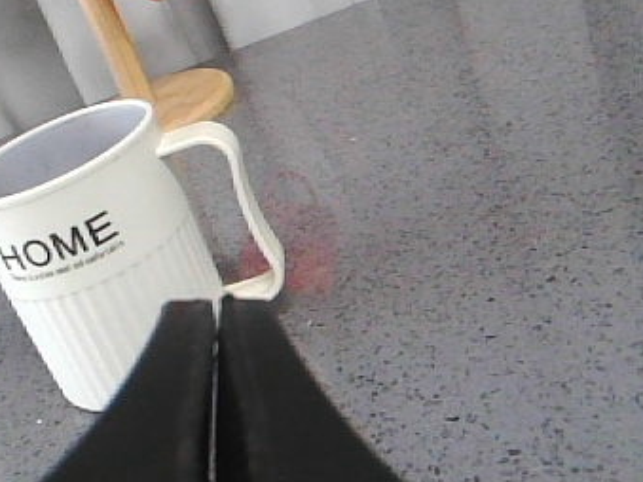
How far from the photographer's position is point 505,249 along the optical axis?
0.37 meters

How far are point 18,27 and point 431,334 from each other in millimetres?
542

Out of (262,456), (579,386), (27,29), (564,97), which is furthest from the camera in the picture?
(27,29)

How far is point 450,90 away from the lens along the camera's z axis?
0.52m

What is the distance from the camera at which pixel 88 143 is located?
0.38 m

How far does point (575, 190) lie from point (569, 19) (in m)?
0.20

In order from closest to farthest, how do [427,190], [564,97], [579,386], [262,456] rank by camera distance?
[262,456]
[579,386]
[427,190]
[564,97]

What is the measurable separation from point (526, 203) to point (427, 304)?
0.233 ft

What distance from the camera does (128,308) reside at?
0.33 meters

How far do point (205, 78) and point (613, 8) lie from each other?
0.27 meters

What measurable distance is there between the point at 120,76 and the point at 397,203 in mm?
293

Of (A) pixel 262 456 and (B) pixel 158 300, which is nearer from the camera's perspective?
(A) pixel 262 456

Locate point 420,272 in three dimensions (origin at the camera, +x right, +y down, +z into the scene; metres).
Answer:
(0.038, 0.012, 0.372)

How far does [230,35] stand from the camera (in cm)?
73.9

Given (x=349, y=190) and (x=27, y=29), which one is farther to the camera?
(x=27, y=29)

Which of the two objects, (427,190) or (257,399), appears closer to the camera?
(257,399)

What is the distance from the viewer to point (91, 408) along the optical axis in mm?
359

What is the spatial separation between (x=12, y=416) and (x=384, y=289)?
0.16 metres

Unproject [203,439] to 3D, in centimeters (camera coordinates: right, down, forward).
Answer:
(-1.1, 1.8, 8.6)

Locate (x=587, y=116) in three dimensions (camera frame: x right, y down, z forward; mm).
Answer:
(120, -57, 441)

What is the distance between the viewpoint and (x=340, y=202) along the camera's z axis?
1.461 feet

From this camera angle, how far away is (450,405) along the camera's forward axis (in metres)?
0.30

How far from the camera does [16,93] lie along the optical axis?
0.78 meters
